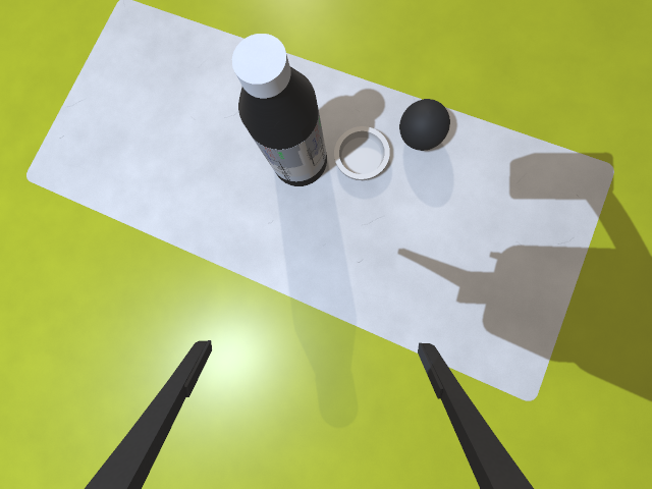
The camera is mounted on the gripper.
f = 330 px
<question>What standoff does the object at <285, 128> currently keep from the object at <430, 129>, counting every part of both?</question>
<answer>7 centimetres</answer>
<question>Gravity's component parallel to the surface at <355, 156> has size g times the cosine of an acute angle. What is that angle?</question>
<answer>90°</answer>
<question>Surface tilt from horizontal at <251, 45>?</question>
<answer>0°</answer>
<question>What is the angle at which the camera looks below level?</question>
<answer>81°</answer>
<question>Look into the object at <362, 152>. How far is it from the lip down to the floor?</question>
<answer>1 centimetre</answer>
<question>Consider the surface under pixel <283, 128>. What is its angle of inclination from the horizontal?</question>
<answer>64°</answer>
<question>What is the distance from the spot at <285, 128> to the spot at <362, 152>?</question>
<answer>12 centimetres</answer>
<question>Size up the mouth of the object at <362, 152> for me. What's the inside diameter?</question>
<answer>4 centimetres</answer>
